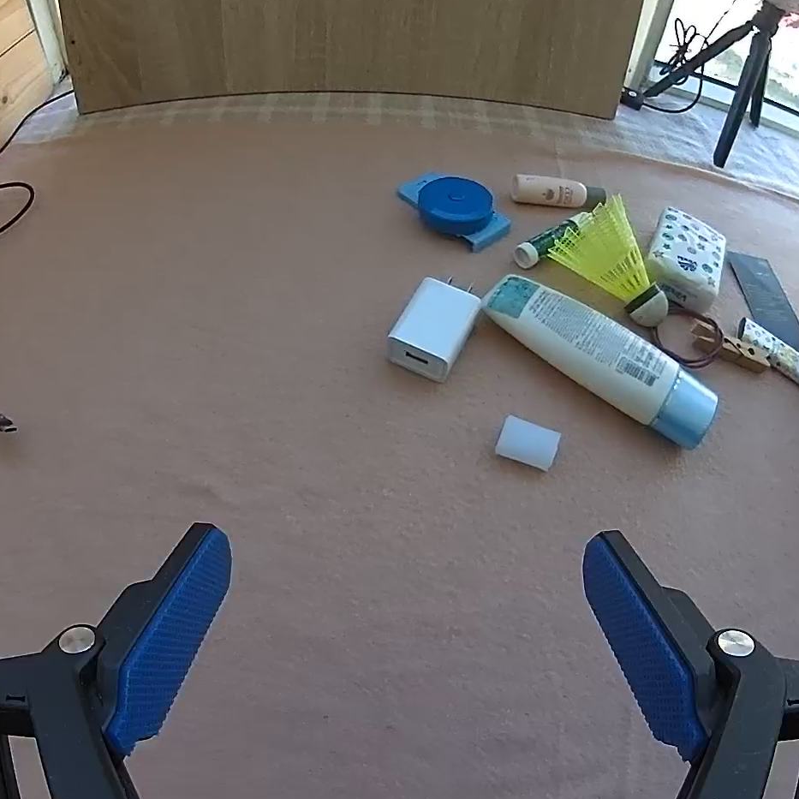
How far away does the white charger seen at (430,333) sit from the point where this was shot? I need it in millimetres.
267 mm
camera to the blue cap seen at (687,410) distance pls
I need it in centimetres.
24.8 cm
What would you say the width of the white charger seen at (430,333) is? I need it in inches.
1.4 in
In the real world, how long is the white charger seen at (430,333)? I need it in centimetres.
5.2 cm
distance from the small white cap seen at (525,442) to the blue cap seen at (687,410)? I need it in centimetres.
9.0 cm
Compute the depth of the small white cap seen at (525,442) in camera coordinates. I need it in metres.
0.251 m
